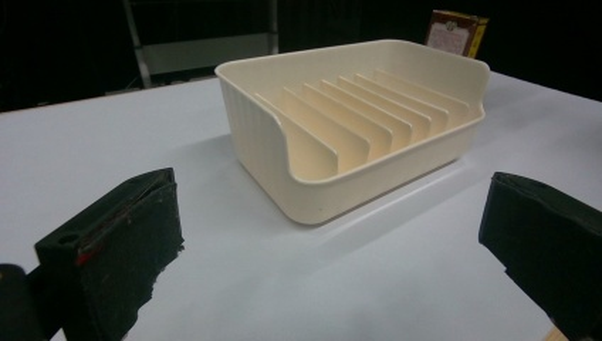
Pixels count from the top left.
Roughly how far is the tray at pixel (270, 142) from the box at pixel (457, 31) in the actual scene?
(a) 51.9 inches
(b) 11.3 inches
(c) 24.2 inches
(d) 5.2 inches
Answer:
b
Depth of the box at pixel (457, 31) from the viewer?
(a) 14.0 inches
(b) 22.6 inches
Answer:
a
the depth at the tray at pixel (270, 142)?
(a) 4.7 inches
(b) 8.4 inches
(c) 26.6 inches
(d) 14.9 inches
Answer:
b
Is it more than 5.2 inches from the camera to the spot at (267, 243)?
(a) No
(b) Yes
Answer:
b
